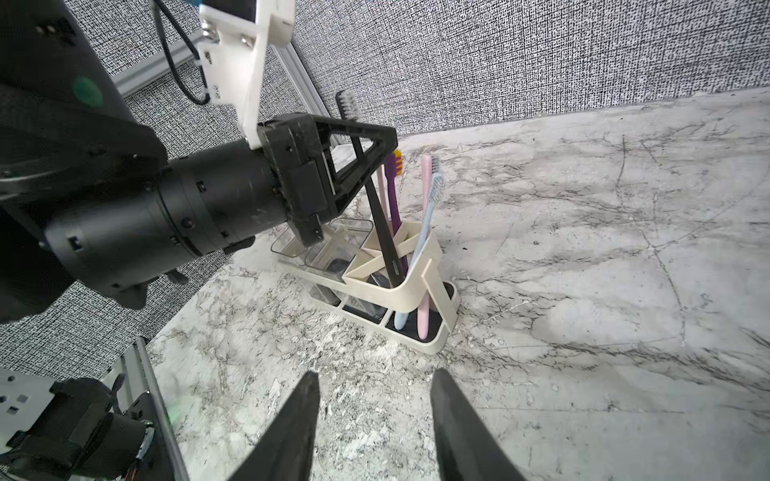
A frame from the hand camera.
What side-to-side motion aligns the claw with the black toothbrush?

2.3 centimeters to the left, more or less.

The black toothbrush: how far in front of the fingers, along the direction the hand points?

Approx. 15.9 centimeters.

How much should the hand move up or down, in its own frame, to line up with the black toothbrush?

Nudge it 8.1 centimeters up.

